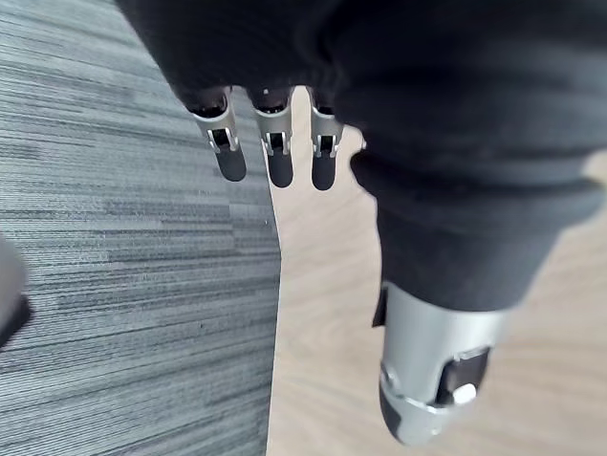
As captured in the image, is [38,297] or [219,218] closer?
[38,297]

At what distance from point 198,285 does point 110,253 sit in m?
0.168

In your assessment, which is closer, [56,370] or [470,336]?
[470,336]

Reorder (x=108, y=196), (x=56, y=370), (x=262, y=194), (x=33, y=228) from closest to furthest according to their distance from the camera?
(x=56, y=370), (x=33, y=228), (x=108, y=196), (x=262, y=194)

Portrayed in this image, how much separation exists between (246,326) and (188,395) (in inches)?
6.30

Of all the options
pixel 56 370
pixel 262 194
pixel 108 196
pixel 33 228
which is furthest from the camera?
pixel 262 194

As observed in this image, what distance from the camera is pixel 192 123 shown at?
0.731m

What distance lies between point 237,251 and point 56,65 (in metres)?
0.530

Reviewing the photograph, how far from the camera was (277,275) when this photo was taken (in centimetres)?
70.9

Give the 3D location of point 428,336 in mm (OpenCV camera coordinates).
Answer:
(26, 23, 59)

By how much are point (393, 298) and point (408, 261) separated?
1.3cm

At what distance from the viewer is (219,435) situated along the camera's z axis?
0.540 m

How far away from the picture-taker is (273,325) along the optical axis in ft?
2.176

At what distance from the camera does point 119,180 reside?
0.604m

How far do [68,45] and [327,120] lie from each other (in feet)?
2.619

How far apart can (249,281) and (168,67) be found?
0.619 metres

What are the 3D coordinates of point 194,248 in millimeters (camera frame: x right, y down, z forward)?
(-234, 44, 633)

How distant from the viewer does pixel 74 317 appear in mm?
496

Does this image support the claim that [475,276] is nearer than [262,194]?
Yes

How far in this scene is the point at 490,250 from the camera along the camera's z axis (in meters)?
0.047

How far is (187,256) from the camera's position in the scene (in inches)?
24.38

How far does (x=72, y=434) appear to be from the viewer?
0.446 meters

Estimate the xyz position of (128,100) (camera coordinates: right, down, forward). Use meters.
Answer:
(-0.389, -0.283, 0.671)
